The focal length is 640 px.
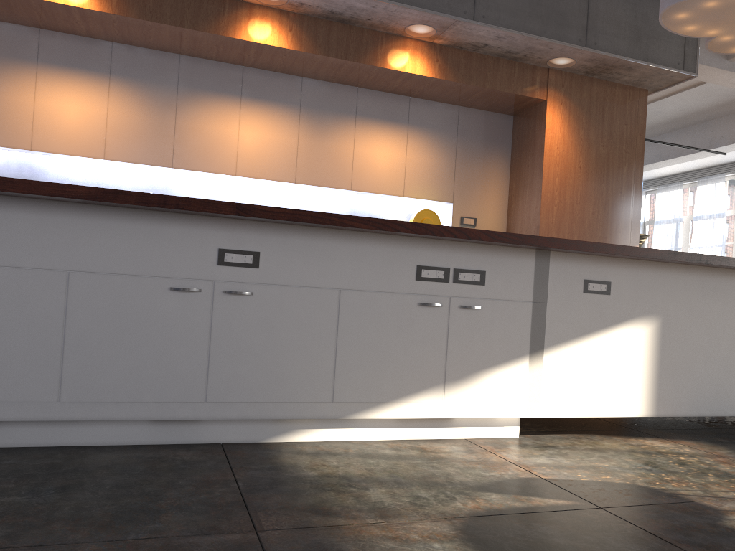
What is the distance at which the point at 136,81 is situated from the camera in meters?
4.87

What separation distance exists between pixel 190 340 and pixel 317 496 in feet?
2.86

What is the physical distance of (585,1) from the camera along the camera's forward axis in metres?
5.05

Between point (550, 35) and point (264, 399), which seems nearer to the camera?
point (264, 399)

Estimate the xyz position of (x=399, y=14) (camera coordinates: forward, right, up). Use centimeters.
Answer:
(466, 3, 202)

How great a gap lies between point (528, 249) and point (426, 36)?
271 cm

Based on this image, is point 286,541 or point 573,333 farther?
point 573,333

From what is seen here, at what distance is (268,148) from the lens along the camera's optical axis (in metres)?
5.22

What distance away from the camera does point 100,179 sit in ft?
16.4

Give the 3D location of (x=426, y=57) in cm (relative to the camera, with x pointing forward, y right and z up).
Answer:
(512, 26, 187)

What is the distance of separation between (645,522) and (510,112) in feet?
15.3

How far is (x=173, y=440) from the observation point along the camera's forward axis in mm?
2523

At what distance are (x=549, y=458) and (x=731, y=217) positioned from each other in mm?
13078

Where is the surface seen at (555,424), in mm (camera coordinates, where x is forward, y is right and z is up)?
(3490, 887, -741)

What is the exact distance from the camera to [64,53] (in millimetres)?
4693

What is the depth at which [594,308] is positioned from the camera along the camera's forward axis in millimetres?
3155

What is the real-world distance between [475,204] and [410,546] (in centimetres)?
455

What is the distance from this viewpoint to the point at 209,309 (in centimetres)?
251

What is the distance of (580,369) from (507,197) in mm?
3150

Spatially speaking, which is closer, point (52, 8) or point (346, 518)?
point (346, 518)

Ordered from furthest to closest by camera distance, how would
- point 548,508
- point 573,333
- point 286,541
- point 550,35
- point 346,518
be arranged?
1. point 550,35
2. point 573,333
3. point 548,508
4. point 346,518
5. point 286,541

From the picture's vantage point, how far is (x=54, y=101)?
4.67 metres

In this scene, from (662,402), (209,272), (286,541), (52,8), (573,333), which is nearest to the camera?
(286,541)
